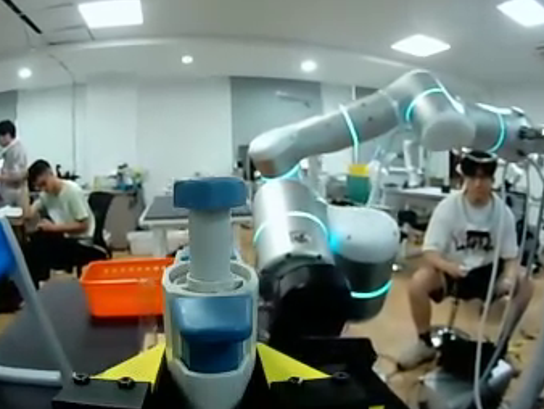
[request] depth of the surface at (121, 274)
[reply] 30.5 inches
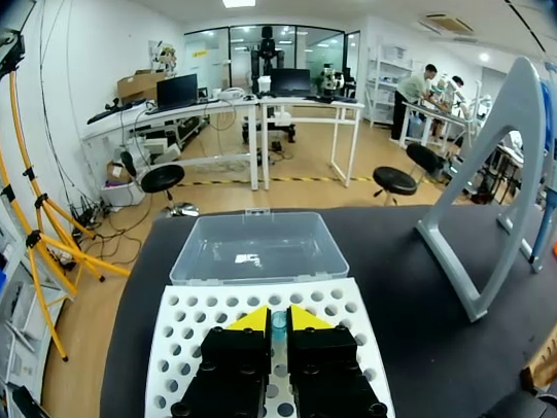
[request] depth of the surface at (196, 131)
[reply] 131.6 inches
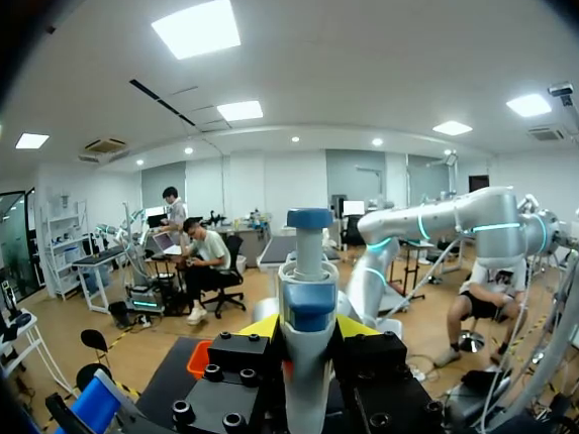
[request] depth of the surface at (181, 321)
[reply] 81.2 inches
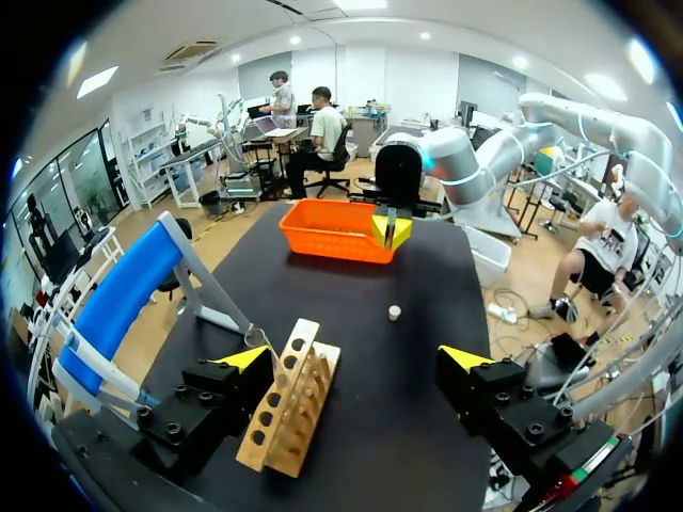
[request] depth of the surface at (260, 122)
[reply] 80.6 inches
